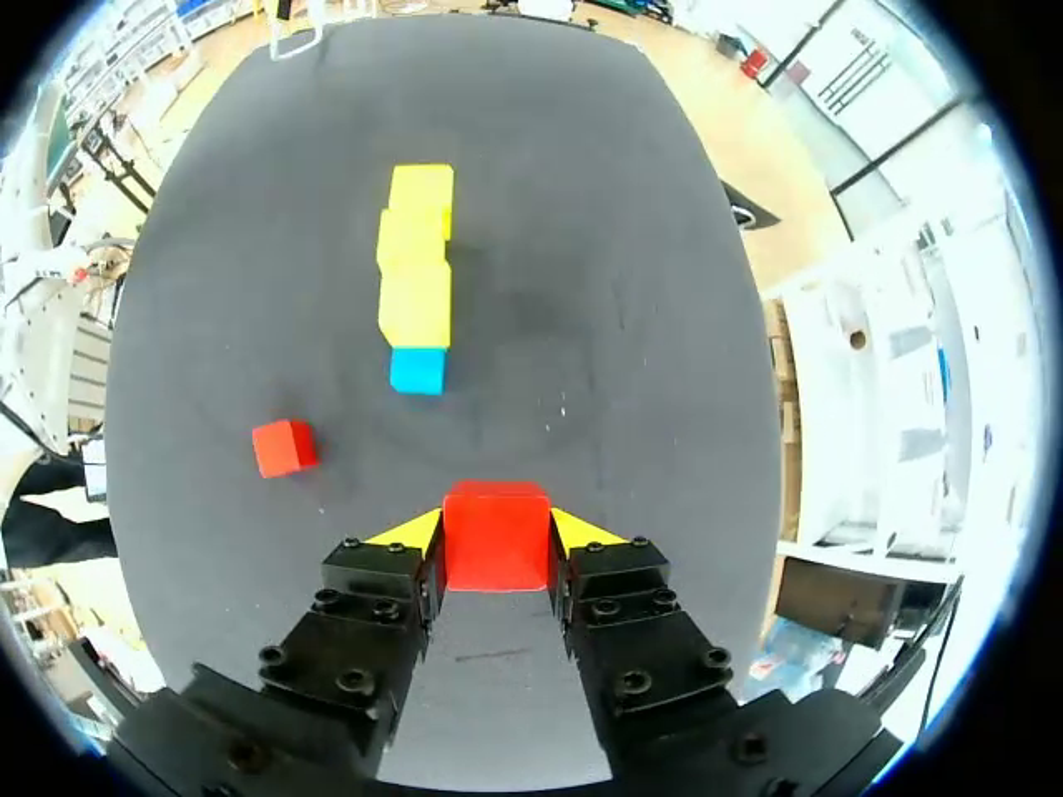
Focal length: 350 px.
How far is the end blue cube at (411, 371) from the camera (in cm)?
20.5
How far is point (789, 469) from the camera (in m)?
1.140
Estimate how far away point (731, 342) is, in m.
0.267
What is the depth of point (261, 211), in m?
0.220
